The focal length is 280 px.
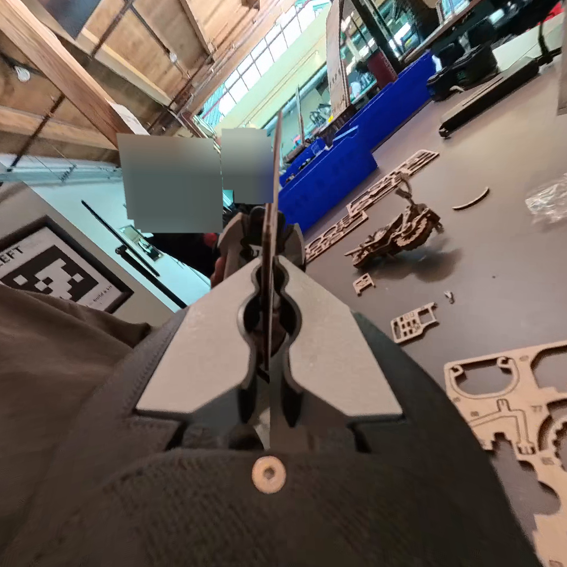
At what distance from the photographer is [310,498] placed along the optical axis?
0.05 m

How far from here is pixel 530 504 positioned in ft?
0.39

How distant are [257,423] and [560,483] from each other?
0.767ft

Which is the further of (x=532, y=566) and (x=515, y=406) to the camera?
(x=515, y=406)

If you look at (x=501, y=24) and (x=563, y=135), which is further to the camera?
(x=501, y=24)

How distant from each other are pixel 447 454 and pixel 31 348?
37.4 cm

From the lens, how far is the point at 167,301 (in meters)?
4.27

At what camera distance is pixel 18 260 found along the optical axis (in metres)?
0.67

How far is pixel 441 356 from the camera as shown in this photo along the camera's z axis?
0.636ft

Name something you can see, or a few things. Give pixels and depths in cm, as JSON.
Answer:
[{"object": "assembled wooden model", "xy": [402, 233], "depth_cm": 27.7}, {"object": "table", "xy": [478, 273], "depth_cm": 22.5}]

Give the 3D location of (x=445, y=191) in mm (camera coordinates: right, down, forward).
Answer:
(201, -115, 358)

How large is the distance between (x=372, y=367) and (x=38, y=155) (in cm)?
570.4

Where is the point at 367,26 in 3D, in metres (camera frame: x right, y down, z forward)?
(0.415, -1.284, 1.406)

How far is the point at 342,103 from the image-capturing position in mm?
1231

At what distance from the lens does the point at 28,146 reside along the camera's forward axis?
10.271 feet

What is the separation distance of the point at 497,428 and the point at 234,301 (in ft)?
0.47

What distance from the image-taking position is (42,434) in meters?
0.22
